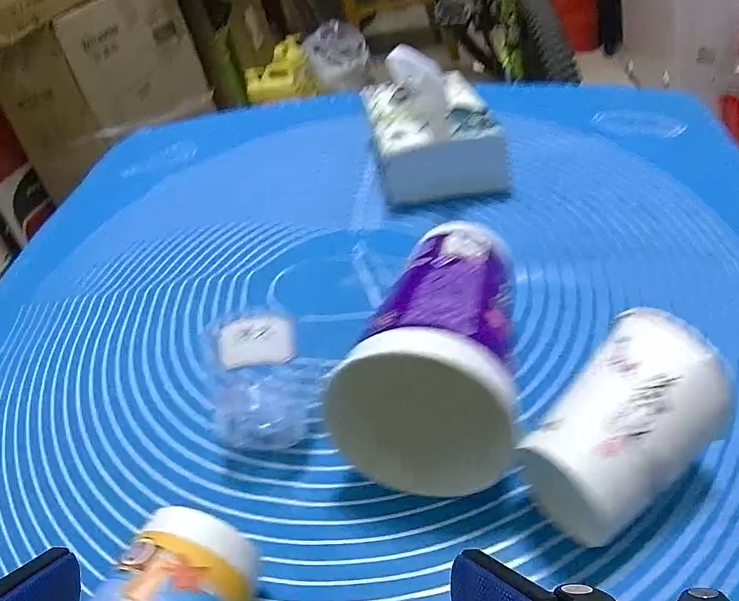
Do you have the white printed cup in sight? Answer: yes
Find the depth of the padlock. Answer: no padlock visible
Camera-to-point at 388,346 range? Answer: 8.1 in
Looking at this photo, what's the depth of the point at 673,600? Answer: 7.3 in
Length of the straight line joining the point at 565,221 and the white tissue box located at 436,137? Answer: 4.0 in
